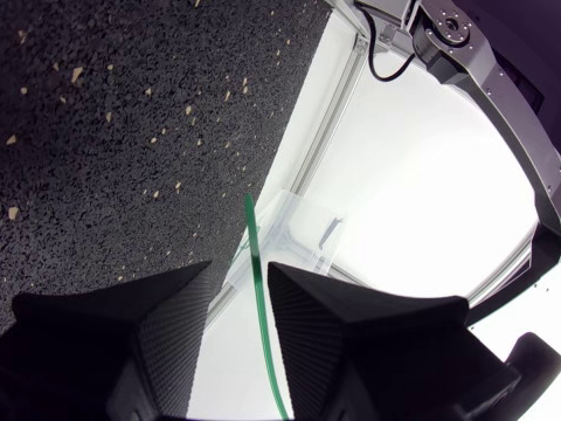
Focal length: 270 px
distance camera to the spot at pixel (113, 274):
15 centimeters
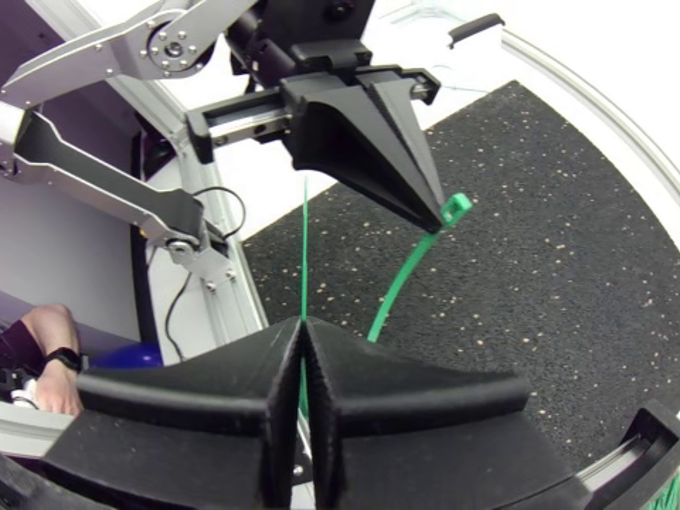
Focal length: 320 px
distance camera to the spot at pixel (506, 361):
33 centimeters
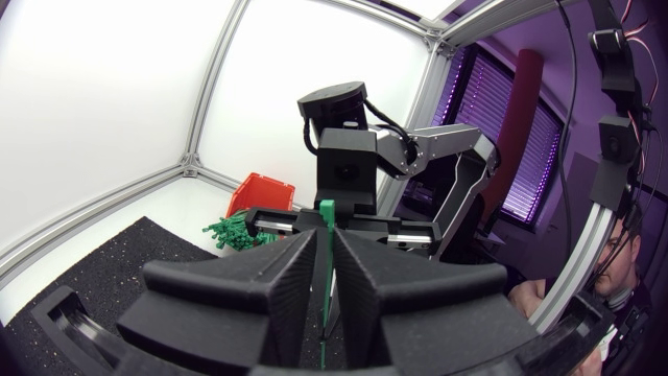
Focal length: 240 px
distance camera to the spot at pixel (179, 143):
72 centimeters
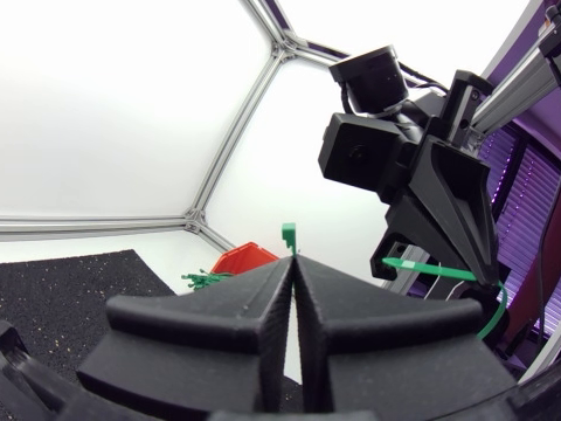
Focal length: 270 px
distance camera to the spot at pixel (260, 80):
87 centimeters
